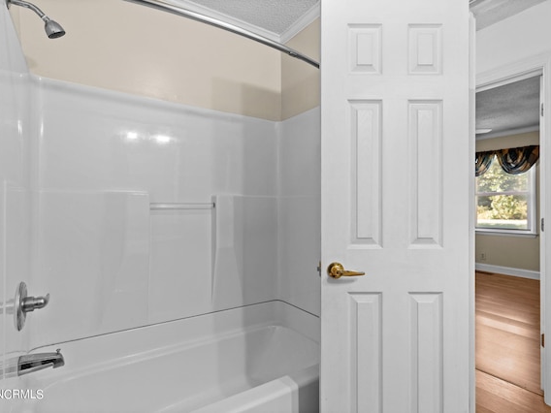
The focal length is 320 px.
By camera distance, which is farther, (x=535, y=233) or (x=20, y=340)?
(x=535, y=233)

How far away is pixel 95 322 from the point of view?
1.66m

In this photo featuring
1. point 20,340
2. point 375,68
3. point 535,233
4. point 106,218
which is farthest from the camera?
point 535,233

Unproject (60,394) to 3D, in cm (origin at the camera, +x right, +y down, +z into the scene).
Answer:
(-100, 87, 146)

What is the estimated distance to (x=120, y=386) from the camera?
1624mm

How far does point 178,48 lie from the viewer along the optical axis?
199 centimetres

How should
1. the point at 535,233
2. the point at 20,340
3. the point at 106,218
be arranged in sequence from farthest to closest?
the point at 535,233 > the point at 106,218 > the point at 20,340

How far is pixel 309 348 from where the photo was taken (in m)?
2.01

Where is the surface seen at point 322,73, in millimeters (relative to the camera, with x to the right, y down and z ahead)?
(198, -565, 1363)

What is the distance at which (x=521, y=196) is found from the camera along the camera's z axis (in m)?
6.00

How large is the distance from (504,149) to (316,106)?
5.59 meters

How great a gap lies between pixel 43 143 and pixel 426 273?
6.16 ft

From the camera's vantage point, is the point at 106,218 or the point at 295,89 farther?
the point at 295,89

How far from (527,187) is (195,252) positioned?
6.39 metres

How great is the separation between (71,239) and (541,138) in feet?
9.20

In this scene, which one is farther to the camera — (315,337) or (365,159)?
(315,337)

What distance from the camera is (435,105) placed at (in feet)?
4.54

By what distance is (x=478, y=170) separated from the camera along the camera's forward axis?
6495 millimetres

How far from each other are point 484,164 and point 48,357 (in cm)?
728

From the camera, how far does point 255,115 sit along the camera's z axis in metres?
2.31

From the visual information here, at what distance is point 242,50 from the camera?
7.45 feet

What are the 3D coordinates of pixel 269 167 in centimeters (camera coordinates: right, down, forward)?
(-5, -29, 234)

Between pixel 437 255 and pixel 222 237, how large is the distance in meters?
1.26
